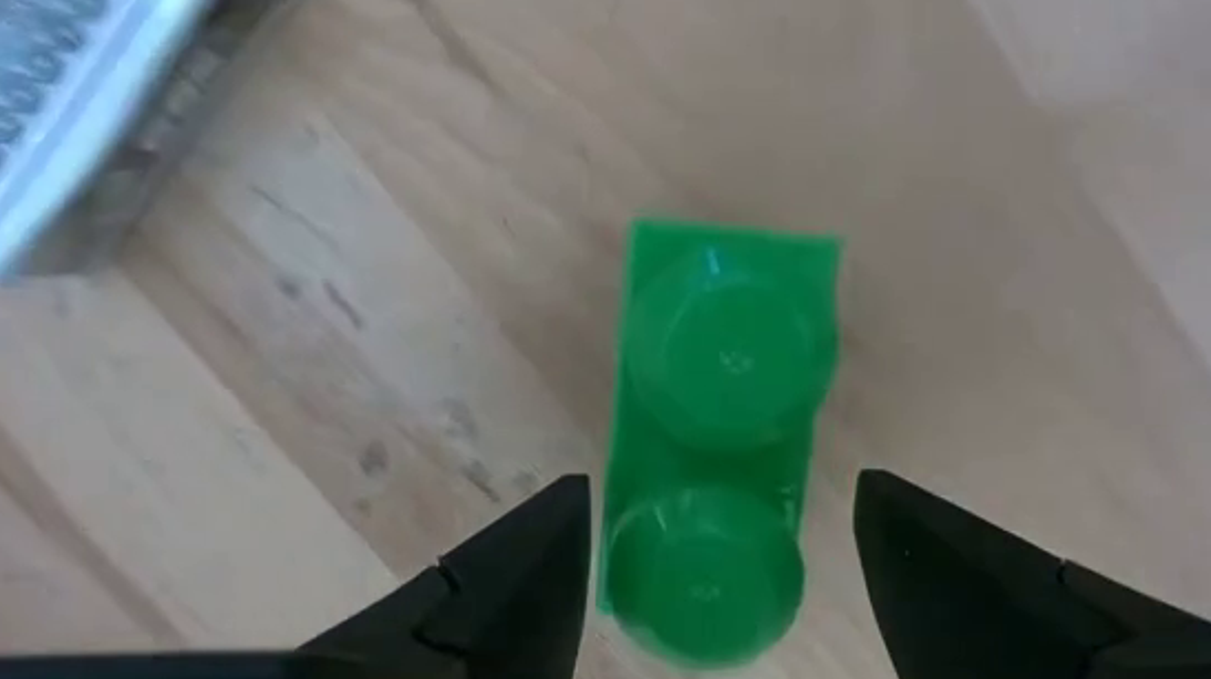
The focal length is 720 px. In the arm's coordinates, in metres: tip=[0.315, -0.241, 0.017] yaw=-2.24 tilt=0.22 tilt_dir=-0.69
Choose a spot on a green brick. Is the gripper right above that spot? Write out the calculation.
Green brick: at (711, 434)
Going straight down, the gripper lands at: (720, 494)
Offset right in the image ~ -0.004 m
Offset up in the image ~ 0.013 m
Image right, in the arm's axes = (cos(yaw), sin(yaw)) = (cos(-2.24), sin(-2.24)) = (-0.620, -0.784)
Image up, in the arm's axes = (-sin(yaw), cos(yaw)) = (0.784, -0.620)
Move = offset right * image right + offset up * image up = -0.004 * (-0.620, -0.784) + 0.013 * (0.784, -0.620) = (0.013, -0.005) m
Goal = tip + move = (0.315, -0.241) + (0.013, -0.005) = (0.328, -0.246) m
Distance to move = sqrt(0.013**2 + (-0.005)**2) = 0.014 m
Lined up (within 0.02 m)? 0.014 < 0.02, so yes
